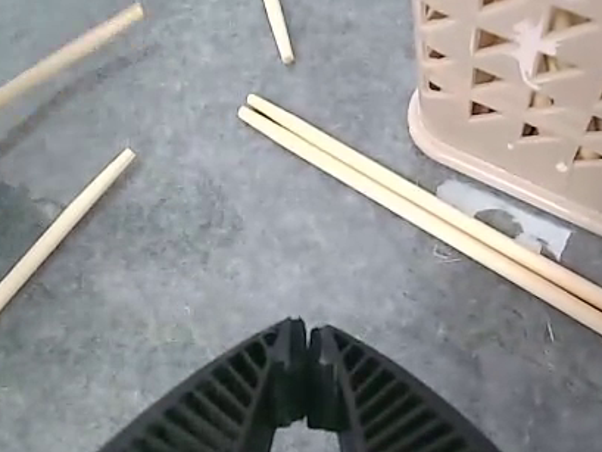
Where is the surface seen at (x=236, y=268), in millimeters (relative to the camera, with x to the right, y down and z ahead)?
(-21, 14, 216)

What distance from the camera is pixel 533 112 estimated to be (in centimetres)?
16.9

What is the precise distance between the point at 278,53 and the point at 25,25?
0.340 ft

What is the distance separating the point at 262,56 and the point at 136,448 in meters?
0.176

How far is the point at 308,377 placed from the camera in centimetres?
12.5

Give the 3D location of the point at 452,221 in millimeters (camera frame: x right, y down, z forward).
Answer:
(47, -1, 204)

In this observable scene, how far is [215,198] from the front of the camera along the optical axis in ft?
0.744

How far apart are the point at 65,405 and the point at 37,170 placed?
0.085 meters

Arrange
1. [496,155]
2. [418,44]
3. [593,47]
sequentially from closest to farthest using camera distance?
[593,47], [418,44], [496,155]

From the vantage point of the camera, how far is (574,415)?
182mm

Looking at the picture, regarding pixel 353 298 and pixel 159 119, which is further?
pixel 159 119

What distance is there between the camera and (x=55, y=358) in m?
0.215

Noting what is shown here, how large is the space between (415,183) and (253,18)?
9.2cm

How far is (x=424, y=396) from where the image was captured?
4.13 inches

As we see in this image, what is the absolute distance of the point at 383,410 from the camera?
107 millimetres

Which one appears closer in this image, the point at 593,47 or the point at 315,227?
the point at 593,47

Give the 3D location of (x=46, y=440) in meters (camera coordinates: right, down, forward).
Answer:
(-0.076, 0.065, 0.206)

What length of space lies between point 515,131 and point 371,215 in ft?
0.177

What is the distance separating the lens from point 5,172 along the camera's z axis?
9.62 inches

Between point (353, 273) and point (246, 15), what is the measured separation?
11.0cm

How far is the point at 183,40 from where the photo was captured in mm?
254

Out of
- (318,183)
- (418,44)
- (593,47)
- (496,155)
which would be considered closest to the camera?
(593,47)
